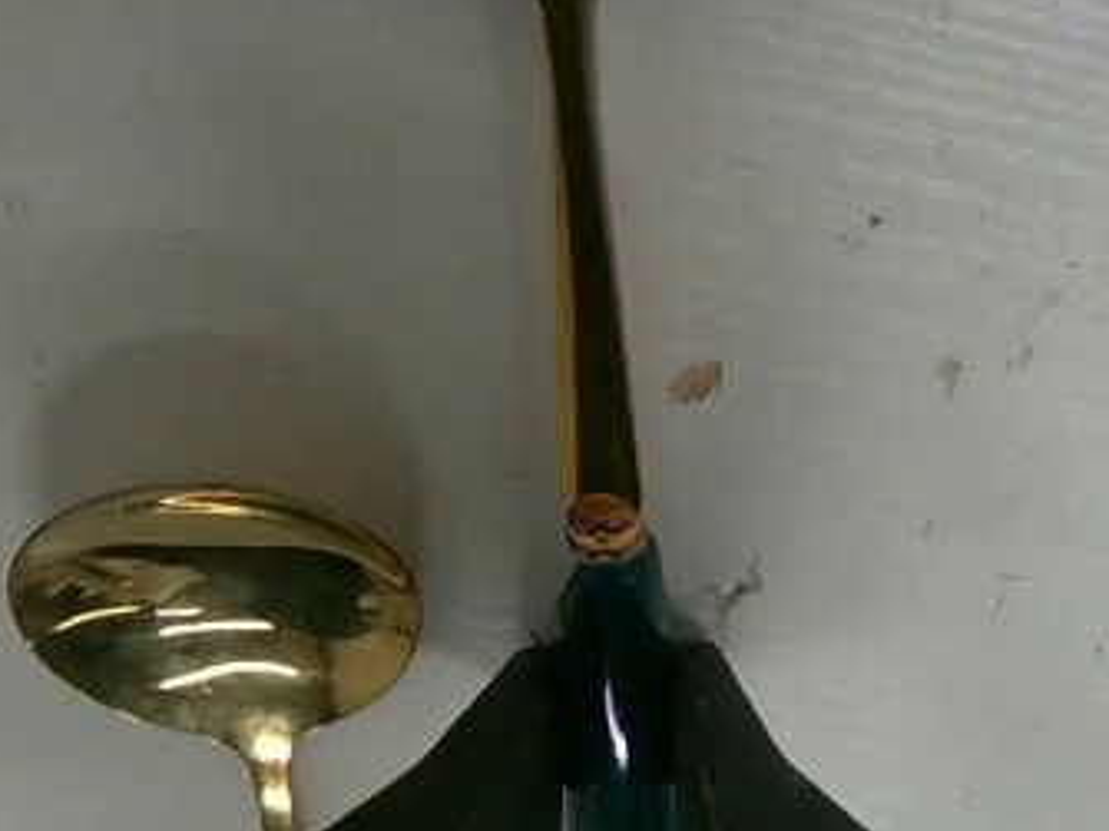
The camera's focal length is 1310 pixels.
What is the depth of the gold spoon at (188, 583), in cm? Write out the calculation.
Real size ≈ 3.6 cm
Edge pixels: (94, 503), (346, 717)
Size in pixels = sqrt((346 - 94)^2 + (717 - 503)^2) = 331 px
Depth = focal length * real size / size in pixels = 1310 * 3.6 / 331 = 14.2 cm
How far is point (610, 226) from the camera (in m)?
0.118
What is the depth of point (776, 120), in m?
0.112
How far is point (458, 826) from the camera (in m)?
0.092
